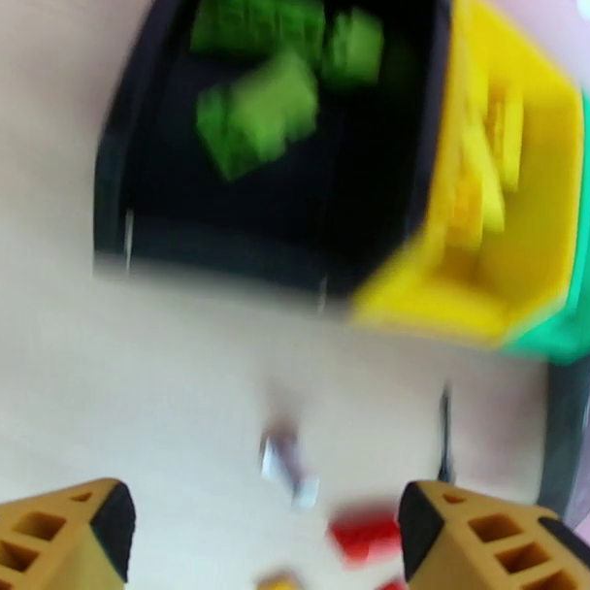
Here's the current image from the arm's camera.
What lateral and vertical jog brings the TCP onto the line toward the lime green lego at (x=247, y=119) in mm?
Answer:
Left 8 mm, up 80 mm
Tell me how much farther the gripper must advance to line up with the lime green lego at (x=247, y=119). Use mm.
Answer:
Roughly 105 mm
